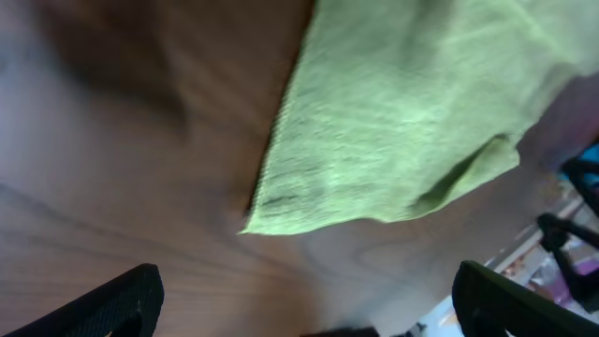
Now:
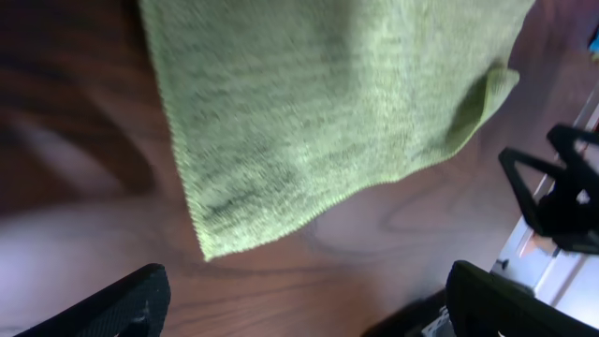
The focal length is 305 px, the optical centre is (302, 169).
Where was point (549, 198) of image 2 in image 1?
hidden
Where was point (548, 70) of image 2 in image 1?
[524, 178]
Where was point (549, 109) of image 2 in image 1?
[512, 208]
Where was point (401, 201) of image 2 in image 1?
[377, 239]
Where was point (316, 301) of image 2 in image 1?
[282, 296]
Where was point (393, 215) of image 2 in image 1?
[367, 248]
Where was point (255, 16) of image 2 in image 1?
[357, 78]
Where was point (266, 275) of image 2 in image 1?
[262, 260]
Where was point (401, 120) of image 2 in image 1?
[410, 178]
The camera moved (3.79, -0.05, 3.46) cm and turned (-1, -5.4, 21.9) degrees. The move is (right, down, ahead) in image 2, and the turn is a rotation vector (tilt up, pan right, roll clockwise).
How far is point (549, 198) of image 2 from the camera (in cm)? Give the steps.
In image 1: hidden, so can't triangulate
Estimated depth ≈ 27.8 cm
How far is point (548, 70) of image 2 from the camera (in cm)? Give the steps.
In image 1: (524, 178)
Lens distortion: small
With the camera's turn undone = (524, 178) rotated by (1, 5.4, -21.9) degrees = (556, 77)
Shift in x = 556 - 548 = 8 px, too small to triangulate
Estimated depth ≈ 39.0 cm
